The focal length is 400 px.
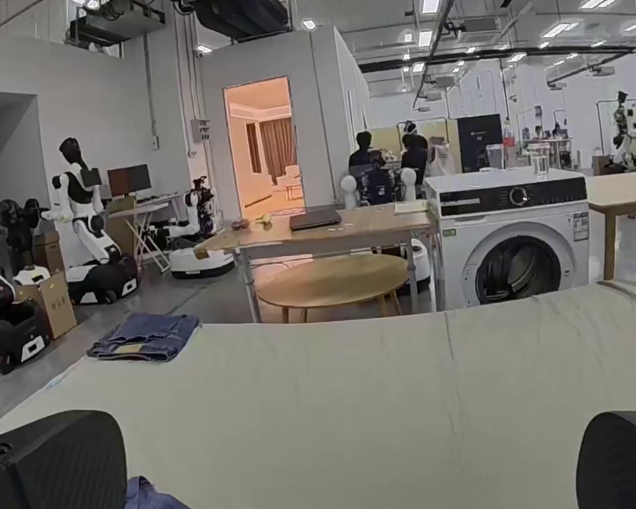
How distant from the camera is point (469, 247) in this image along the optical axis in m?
1.41

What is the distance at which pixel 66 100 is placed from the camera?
4415mm

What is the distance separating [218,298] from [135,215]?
196.5cm

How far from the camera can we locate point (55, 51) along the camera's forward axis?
4169mm

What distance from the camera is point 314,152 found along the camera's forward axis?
20.792ft

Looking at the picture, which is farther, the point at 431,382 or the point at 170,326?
the point at 170,326

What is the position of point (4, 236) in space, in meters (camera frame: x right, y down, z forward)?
(-3.644, -0.120, 3.830)

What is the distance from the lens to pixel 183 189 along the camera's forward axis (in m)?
6.01

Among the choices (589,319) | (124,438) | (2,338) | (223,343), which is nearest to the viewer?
(124,438)

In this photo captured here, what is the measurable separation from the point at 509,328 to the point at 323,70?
6.00 m

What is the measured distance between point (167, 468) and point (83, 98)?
564.5 centimetres

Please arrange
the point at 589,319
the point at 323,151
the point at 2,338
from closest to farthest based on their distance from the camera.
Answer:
1. the point at 589,319
2. the point at 2,338
3. the point at 323,151

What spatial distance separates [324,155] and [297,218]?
15.400 ft

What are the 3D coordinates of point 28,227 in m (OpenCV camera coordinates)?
(-3.204, -0.227, 3.764)

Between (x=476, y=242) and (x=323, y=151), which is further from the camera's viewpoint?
(x=323, y=151)

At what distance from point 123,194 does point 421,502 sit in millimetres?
5428

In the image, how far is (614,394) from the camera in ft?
1.81

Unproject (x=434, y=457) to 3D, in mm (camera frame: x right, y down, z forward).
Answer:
(169, 308, 547)

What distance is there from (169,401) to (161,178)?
19.173ft

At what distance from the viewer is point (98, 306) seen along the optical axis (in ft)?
11.06

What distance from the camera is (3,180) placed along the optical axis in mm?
4239

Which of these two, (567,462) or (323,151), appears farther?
(323,151)

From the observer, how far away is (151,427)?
70.1 cm
